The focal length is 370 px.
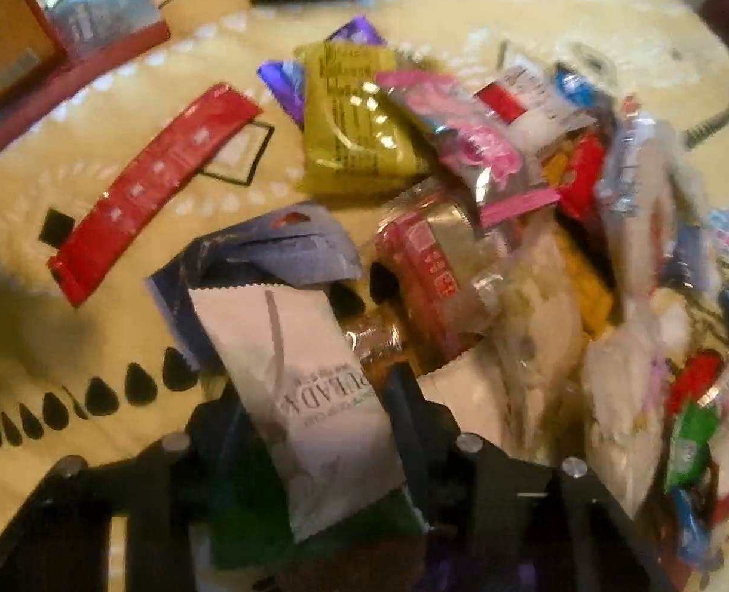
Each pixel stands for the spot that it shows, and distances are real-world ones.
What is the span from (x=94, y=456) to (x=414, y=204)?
162 millimetres

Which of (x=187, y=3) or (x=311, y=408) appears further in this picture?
(x=187, y=3)

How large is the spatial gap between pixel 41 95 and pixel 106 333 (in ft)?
0.513

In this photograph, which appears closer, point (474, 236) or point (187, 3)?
point (474, 236)

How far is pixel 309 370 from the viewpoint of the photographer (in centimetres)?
10.4

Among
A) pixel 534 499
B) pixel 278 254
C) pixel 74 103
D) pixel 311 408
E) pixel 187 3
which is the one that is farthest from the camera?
pixel 187 3

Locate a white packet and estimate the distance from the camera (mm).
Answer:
(305,384), 101 mm

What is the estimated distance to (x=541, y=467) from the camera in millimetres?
74

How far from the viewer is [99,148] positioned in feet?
0.441

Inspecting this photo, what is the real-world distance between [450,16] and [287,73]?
0.412 feet

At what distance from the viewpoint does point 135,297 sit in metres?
0.123

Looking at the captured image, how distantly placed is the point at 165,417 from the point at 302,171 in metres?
0.111

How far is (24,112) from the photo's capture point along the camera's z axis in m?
0.123

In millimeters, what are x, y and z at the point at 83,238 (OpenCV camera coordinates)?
(-118, -24, 121)

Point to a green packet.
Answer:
(251, 509)

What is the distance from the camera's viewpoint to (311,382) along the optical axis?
10.2 centimetres

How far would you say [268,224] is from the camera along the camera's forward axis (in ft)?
0.396

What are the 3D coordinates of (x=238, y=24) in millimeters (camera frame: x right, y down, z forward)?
(-67, -157, 161)

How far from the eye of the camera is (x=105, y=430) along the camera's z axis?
108 millimetres
